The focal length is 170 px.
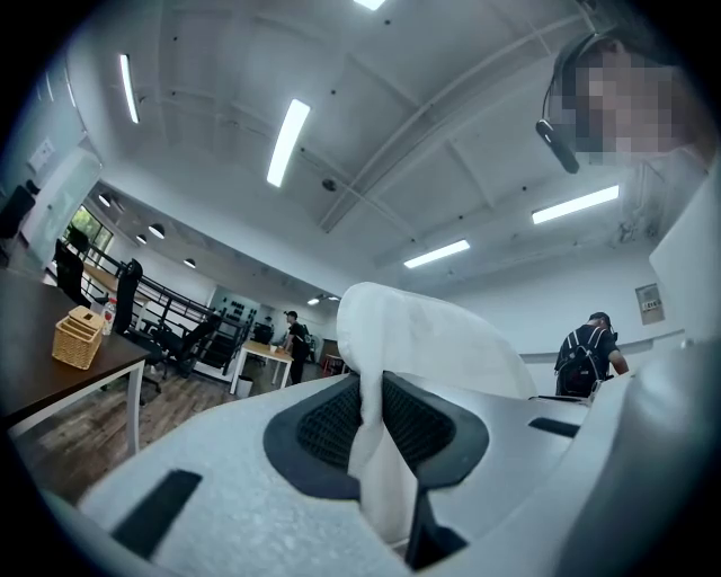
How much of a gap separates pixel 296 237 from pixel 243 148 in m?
2.001

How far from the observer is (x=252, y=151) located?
2227mm

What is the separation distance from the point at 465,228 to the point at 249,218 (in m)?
3.785

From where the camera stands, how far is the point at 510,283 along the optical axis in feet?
8.642

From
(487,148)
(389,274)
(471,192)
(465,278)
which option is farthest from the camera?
(389,274)

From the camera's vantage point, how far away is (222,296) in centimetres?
509.0

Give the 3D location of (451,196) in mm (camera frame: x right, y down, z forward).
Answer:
(1289, -1381, 2224)

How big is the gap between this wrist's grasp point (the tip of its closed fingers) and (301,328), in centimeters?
337.2

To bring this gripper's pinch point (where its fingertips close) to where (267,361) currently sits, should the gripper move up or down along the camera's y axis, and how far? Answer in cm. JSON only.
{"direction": "down", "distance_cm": 214.2}

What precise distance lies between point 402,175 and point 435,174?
462 mm

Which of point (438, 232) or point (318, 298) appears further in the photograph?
point (318, 298)

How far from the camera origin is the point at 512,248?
2440mm

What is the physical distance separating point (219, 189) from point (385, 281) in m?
4.143

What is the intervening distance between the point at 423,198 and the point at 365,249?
6.031 ft

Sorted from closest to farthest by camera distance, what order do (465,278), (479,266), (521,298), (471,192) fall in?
(471,192)
(521,298)
(479,266)
(465,278)

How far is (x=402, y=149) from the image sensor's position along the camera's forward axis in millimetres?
1834

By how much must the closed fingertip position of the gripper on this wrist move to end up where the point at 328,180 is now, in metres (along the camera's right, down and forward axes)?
(-0.442, -1.331, 1.694)

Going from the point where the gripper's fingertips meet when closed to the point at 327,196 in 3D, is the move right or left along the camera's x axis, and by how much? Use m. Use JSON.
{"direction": "left", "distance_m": 0.702}

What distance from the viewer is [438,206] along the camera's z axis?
2.450m

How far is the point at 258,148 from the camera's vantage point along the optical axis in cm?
217.0

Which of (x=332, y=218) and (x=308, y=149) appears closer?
(x=308, y=149)

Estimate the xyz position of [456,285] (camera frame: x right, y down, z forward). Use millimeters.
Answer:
(2065, -67, 3582)

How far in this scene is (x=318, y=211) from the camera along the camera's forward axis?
3259 millimetres

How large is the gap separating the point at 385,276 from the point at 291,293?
132.26 inches

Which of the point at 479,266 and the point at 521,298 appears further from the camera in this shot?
the point at 479,266

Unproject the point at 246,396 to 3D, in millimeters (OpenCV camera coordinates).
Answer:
(-1668, 1511, 1877)

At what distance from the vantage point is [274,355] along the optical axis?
7.407ft
